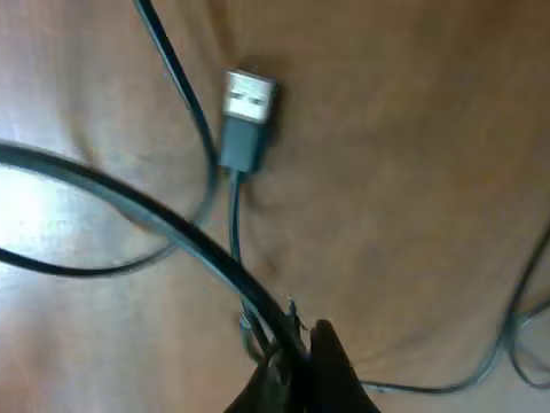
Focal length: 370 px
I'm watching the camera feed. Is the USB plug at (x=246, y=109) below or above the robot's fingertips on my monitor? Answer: Above
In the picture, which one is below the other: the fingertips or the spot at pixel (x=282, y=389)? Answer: The spot at pixel (x=282, y=389)
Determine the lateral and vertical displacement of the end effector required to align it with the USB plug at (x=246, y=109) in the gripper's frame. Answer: 1.9 cm to the left and 4.9 cm up
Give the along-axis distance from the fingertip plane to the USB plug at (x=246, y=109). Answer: About 4.3 cm
